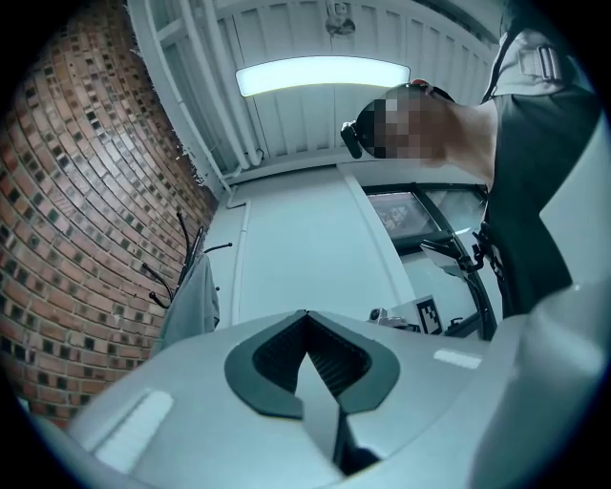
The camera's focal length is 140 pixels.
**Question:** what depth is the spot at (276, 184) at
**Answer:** Roughly 1.41 m.

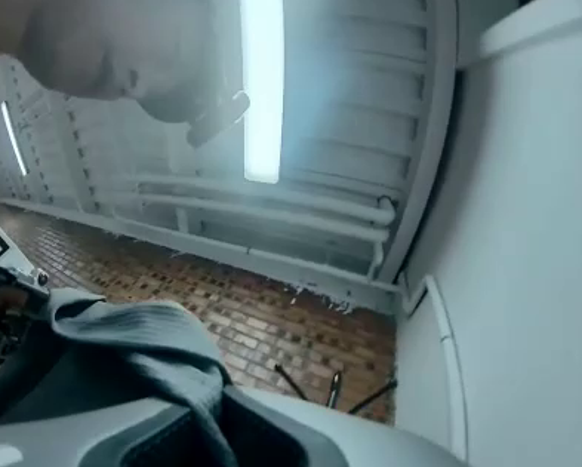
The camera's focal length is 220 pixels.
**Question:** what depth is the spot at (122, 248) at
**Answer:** Roughly 1.48 m.

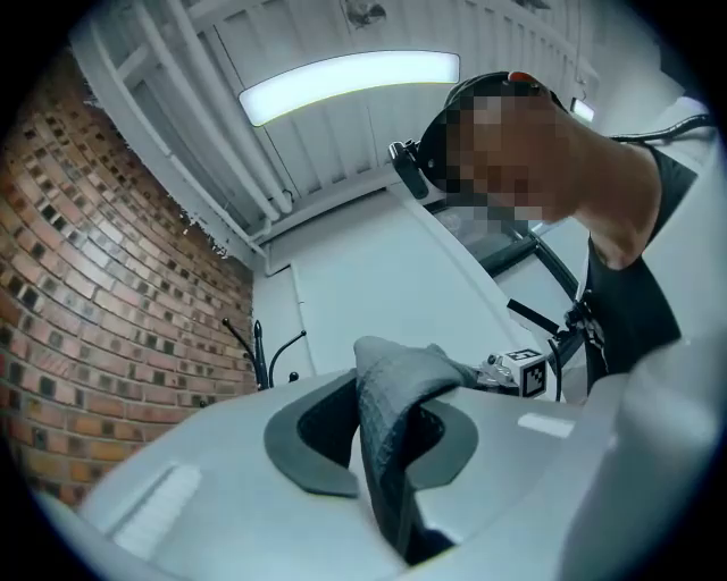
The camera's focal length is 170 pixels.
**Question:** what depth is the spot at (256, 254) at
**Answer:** Roughly 1.37 m.

